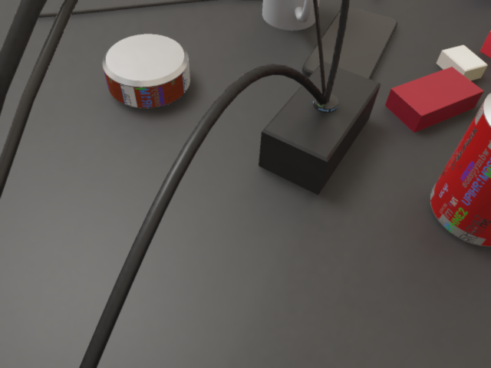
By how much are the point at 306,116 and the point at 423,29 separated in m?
0.281

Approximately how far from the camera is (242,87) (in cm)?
25.1

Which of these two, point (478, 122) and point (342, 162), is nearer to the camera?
point (478, 122)

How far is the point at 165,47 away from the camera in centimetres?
45.4

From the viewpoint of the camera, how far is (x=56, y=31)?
125 millimetres

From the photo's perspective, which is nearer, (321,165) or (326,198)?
(321,165)

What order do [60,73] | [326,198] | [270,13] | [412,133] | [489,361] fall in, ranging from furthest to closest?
1. [270,13]
2. [60,73]
3. [412,133]
4. [326,198]
5. [489,361]

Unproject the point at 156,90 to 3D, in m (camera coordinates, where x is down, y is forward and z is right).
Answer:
(-0.090, 0.427, -0.086)

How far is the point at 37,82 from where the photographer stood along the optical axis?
12.3 centimetres

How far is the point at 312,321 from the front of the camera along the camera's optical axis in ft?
1.036

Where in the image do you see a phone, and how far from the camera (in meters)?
(357, 43), 0.518 meters

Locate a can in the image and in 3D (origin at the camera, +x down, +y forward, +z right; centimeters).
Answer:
(146, 70), at (-10.9, 43.0, -9.5)

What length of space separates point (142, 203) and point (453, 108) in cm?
31.4

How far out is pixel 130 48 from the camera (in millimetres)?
451

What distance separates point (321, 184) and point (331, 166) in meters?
0.019

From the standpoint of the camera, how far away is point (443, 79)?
0.458 metres

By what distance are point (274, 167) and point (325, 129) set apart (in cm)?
5.6

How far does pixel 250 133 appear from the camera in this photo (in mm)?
431

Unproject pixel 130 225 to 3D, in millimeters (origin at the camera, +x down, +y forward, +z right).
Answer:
(34, 360, -93)
